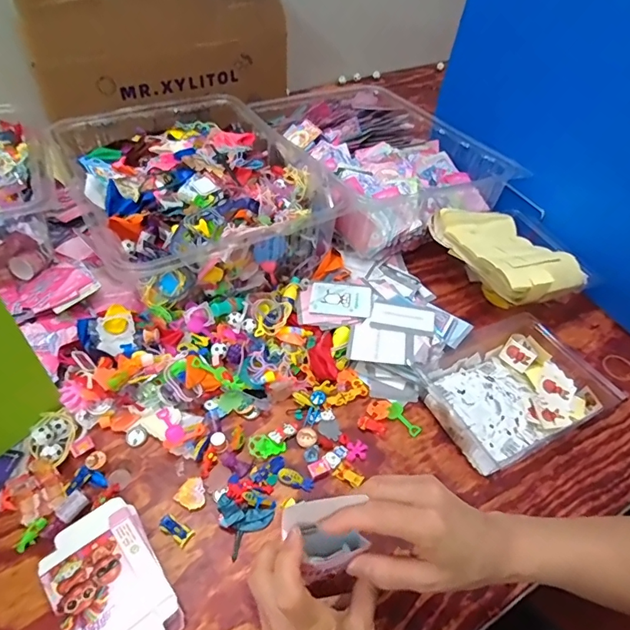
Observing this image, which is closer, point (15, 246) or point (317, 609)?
point (317, 609)

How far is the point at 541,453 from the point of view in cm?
54.8

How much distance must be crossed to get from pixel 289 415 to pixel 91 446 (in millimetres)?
231

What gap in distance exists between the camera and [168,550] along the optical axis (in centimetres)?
45.4

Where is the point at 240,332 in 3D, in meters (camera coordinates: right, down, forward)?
(-0.104, 0.025, 0.640)

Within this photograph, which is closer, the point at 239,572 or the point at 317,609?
the point at 317,609

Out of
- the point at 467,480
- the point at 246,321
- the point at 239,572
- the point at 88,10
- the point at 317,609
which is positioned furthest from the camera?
the point at 88,10

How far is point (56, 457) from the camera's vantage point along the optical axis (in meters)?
0.50

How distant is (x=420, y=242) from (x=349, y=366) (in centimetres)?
29.7

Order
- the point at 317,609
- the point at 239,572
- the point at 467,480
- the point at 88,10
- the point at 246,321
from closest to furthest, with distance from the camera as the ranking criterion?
1. the point at 317,609
2. the point at 239,572
3. the point at 467,480
4. the point at 246,321
5. the point at 88,10

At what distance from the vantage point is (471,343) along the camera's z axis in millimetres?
640

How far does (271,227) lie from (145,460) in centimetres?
33.1

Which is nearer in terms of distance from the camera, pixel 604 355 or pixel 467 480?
pixel 467 480

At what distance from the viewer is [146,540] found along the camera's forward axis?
0.46m

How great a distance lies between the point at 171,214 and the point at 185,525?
395 mm

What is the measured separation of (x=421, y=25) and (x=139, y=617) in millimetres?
1546

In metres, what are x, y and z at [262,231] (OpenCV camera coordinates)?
(-0.070, -0.113, 0.614)

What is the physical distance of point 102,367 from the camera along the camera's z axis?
563mm

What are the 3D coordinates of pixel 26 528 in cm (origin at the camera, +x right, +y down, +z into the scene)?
(-28.9, 21.4, 45.8)

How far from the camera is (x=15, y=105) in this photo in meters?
1.01

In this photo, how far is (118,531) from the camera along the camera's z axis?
1.469 feet

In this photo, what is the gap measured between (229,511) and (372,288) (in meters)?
0.38

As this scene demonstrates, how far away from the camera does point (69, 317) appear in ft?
2.09
